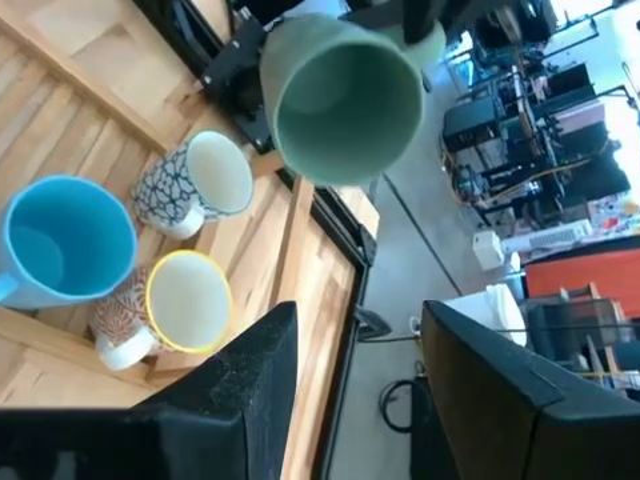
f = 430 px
Operator: am I lined up on the teal mug at pixel (340, 72) to within 40 mm
Return a boolean.
Robot: false
Operator: Give the lateral move that would center the gripper on the yellow-rimmed mug at pixel (164, 314). Give it in mm. No need to be exact. Positive means right.
Robot: -132
Operator: How far to the side of the end effector does the bright blue mug at pixel (52, 252) lie, in mm? No need to be exact. Use signs: + is right.
Robot: -238
Operator: How far does the TCP still need to travel forward to reach the level of the yellow-rimmed mug at pixel (164, 314), in mm? No need to be exact.
Robot: 195
Operator: Let me know the depth of the teal mug at pixel (340, 72). Give it in mm. No need to be exact.
Robot: 285
Operator: Along the approach axis only, how far from the fingertips to the bright blue mug at pixel (52, 252), in mm? No need to be exact.
Robot: 239
